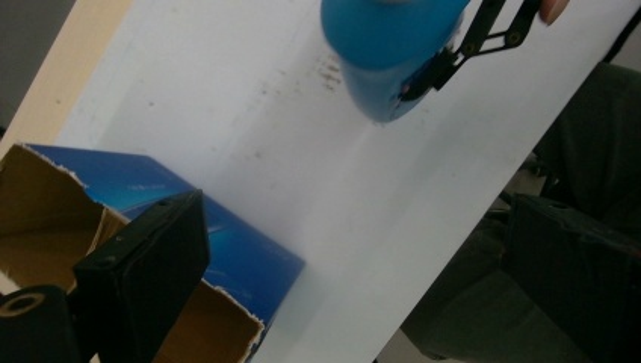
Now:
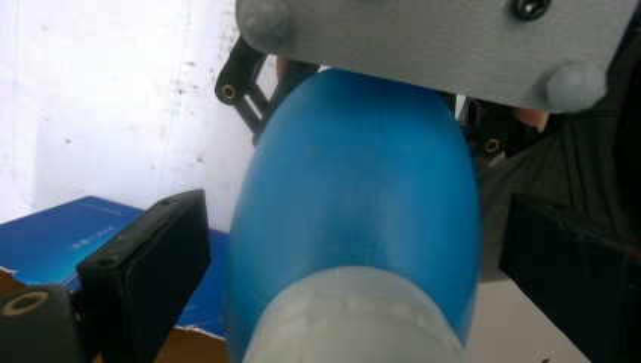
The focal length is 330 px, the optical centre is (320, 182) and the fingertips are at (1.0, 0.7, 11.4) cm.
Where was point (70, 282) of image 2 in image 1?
[126, 212]
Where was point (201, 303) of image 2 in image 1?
[229, 271]
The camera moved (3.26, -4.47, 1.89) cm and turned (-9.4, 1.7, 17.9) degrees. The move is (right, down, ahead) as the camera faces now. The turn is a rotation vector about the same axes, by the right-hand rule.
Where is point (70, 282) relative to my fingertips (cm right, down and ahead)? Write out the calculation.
In image 1: (126, 212)
Lens distortion: small
With the camera's turn undone = (126, 212) rotated by (9.4, -1.7, -17.9) degrees = (126, 218)
Disparity in y = 218 - 282 = -64 px
Pixels from centre = 218 - 182 = 36 px
Depth = (focal length * move down - pixels from centre * move ahead) / disparity = (330 * (-4.47) - 36 * 1.89) / (-64) = (-1475.1 - 68.04) / (-64) = -1543.14 / (-64) = 24.1 cm
Right of the camera: about -18.5 cm
Down from the camera: about 7.4 cm
From the fingertips = (right, down, depth) - fingertips = (-18.5, 7.4, 24.1) - (1.0, 0.7, 11.4) = (-19.5, 6.7, 12.7) cm
Would closing now pinch that exact spot? no
